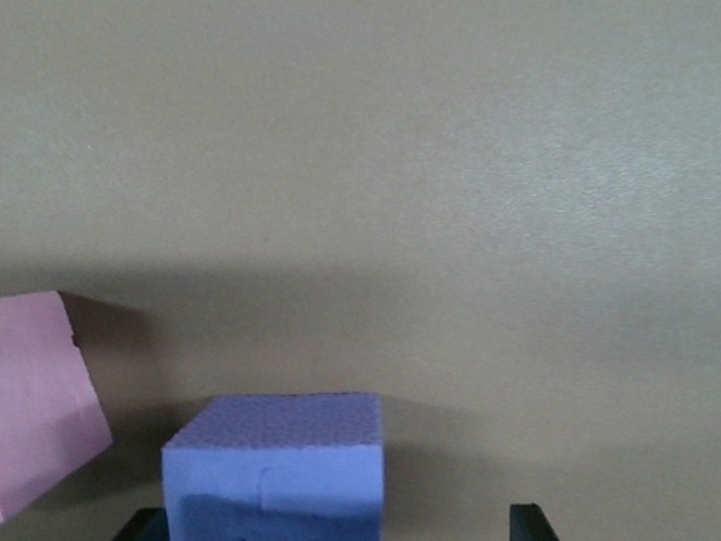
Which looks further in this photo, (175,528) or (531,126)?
(531,126)

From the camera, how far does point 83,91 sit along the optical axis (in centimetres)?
20.8

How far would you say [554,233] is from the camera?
0.679 ft

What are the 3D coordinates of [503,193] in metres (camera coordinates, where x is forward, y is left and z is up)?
(0.207, -0.051, 0.027)

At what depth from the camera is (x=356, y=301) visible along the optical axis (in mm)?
210

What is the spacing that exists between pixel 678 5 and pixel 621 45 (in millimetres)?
24

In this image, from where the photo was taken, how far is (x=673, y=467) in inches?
8.26

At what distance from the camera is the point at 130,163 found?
20.9cm

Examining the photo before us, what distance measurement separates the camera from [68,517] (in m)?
0.21

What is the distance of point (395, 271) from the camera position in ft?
0.69

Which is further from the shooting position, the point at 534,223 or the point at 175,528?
the point at 534,223

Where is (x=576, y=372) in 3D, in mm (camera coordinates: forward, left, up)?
(209, -80, -38)

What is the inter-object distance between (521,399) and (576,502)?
4.6 cm

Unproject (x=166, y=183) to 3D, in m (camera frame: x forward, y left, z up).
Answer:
(0.209, 0.069, 0.031)

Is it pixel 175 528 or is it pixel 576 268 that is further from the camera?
pixel 576 268

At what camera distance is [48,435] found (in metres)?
0.18

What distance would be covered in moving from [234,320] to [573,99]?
0.14 m

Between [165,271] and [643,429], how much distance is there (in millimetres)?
186

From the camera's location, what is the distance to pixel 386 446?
0.21 m

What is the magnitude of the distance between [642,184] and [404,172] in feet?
0.28

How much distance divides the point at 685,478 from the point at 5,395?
0.23 m
